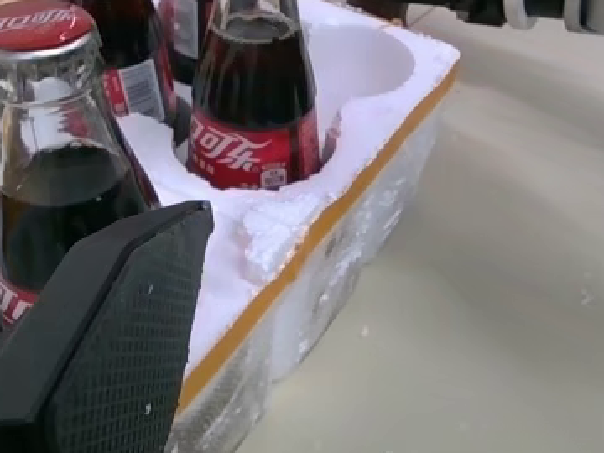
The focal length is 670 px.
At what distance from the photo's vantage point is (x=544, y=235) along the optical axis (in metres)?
0.380

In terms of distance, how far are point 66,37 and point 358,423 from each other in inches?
8.00

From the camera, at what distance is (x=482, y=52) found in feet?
1.773

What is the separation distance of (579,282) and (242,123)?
212mm

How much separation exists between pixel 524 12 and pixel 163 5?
0.725 ft

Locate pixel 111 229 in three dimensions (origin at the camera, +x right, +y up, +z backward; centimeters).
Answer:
(-2.3, 0.0, -8.6)

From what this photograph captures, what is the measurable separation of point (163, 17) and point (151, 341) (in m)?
0.303

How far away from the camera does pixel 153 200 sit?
213mm

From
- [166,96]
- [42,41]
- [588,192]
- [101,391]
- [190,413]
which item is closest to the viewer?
[101,391]

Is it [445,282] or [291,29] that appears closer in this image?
[291,29]

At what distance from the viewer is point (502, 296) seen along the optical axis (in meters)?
0.348

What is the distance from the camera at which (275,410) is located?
0.990 feet

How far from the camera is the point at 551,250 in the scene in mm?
371

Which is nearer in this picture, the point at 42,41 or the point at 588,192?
the point at 42,41

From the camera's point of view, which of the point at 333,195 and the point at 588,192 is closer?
the point at 333,195

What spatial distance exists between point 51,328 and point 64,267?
0.011 m

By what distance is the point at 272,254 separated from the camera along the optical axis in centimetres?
23.1

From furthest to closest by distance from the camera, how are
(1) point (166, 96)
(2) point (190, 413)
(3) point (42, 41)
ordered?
(1) point (166, 96)
(2) point (190, 413)
(3) point (42, 41)

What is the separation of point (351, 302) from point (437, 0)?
0.739 feet

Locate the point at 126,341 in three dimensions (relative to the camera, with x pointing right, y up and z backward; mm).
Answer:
(-19, -12, -75)

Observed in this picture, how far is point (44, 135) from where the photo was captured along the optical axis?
0.177 metres

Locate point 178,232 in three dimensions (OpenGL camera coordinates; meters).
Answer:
(-0.016, -0.001, -0.092)

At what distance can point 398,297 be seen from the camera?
346 millimetres
